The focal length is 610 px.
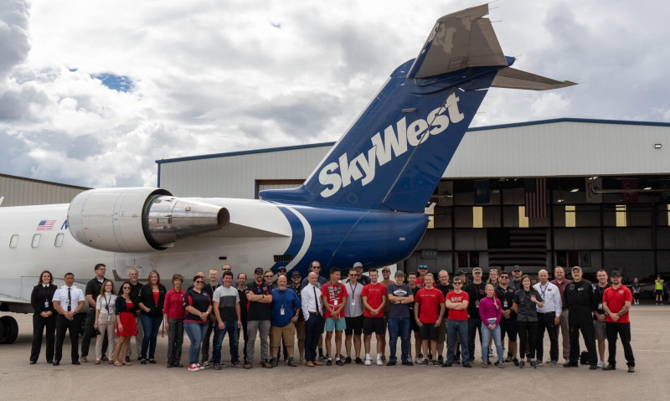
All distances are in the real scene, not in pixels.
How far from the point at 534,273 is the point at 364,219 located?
31938 millimetres

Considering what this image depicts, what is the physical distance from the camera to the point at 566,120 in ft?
82.9

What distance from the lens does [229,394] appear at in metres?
7.83

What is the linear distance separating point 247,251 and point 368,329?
2.86m

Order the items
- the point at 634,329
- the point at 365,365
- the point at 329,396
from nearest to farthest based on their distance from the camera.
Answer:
the point at 329,396
the point at 365,365
the point at 634,329

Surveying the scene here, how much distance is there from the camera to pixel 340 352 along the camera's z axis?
10.8 meters

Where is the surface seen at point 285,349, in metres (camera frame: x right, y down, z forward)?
(-0.86, 2.56, 10.55)

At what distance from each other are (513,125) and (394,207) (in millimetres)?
15877

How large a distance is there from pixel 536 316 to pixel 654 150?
17.7m

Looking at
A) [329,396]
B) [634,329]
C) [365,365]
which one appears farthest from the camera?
[634,329]

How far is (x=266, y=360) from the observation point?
10.0 meters

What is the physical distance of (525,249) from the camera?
40.6 m

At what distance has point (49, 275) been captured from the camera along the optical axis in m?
10.7

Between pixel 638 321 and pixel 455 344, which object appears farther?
pixel 638 321

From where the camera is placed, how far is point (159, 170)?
27.7 m

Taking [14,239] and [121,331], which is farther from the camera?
[14,239]

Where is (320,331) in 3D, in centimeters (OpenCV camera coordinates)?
(-25, 219, 1029)

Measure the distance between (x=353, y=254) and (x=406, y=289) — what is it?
1.43m

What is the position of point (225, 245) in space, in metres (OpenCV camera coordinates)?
(-2.10, 0.87, 11.77)

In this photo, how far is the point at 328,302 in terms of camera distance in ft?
33.7

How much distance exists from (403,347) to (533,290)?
2397mm

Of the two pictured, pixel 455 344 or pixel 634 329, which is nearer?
pixel 455 344

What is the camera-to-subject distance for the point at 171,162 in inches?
1083
